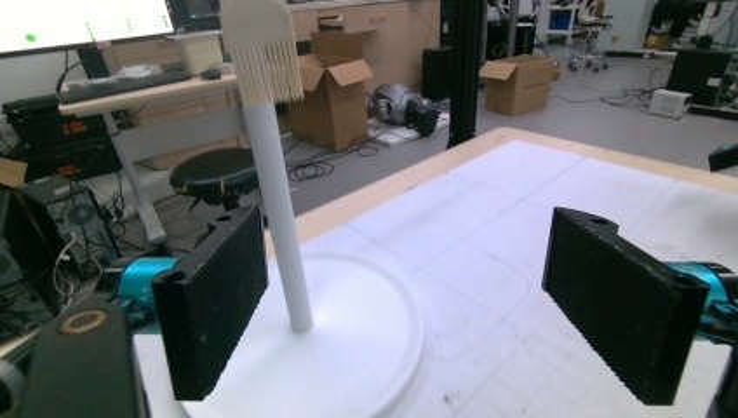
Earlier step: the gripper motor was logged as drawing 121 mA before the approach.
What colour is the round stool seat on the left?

Black

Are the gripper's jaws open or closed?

Open

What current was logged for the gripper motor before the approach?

The gripper motor was logged as drawing 121 mA.

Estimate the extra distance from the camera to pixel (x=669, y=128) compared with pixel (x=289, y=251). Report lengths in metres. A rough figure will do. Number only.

2.2

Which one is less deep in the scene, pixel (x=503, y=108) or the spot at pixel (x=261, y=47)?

spot at pixel (x=261, y=47)

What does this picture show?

A robot gripper is over a white-topped table beside a white stand with a pale comb-like piece at the top, in a cluttered workroom with boxes, a stool and a desk behind.

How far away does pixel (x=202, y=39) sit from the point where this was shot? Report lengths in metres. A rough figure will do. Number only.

1.5

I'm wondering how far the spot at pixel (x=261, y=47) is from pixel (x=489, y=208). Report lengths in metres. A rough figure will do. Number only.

0.4

